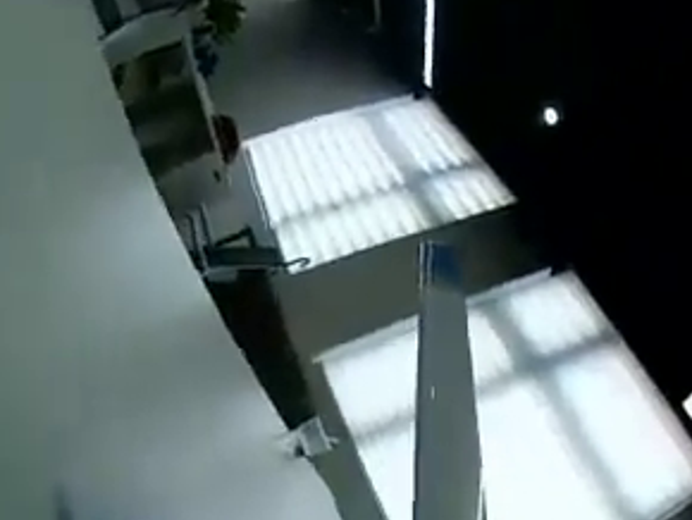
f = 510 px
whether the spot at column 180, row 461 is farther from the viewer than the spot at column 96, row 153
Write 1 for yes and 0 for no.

0

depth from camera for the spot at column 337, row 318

3.26m

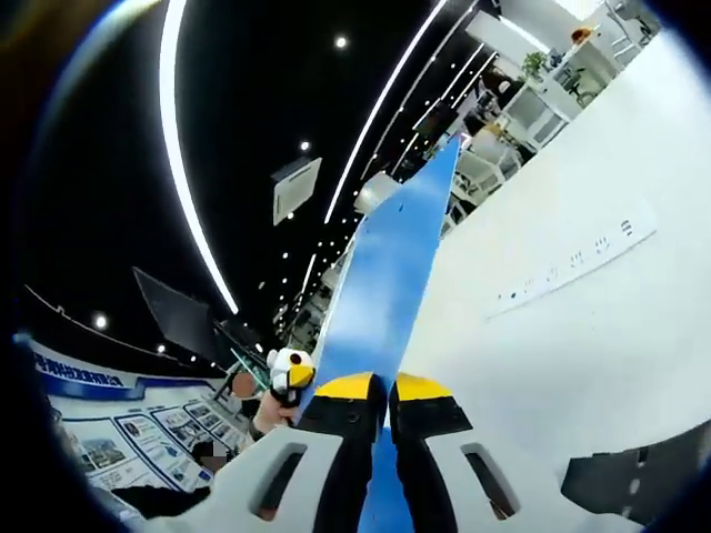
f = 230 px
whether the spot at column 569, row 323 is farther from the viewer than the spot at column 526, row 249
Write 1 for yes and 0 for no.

0

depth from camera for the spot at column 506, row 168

2.14m

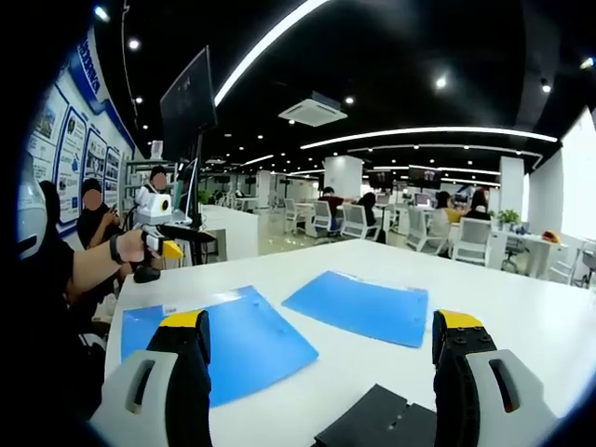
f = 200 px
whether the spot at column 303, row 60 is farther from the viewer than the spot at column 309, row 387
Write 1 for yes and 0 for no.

1

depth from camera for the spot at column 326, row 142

5.12m

